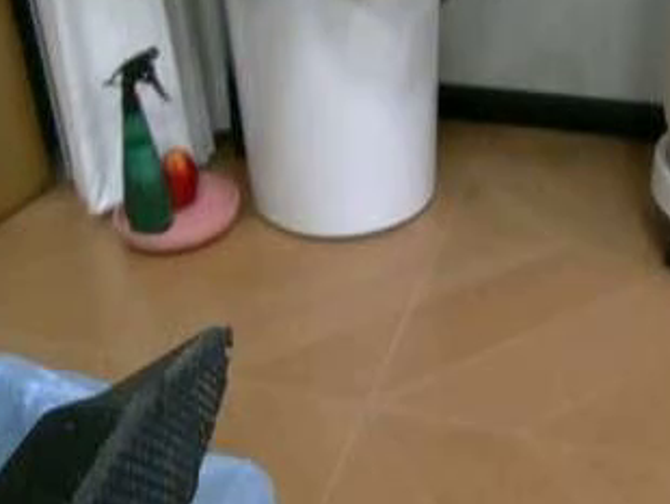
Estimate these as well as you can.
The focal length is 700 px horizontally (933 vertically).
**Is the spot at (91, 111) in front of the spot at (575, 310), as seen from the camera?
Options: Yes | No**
No

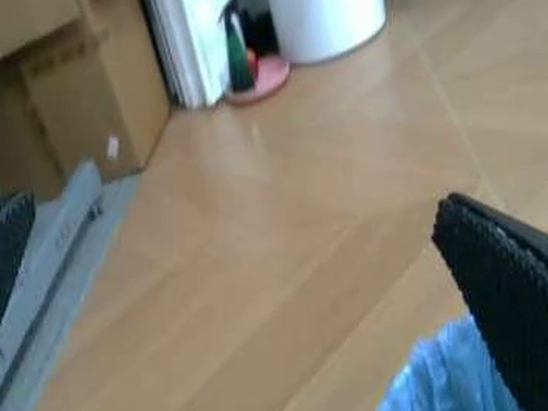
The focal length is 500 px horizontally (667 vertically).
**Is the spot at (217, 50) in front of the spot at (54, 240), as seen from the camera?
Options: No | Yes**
No

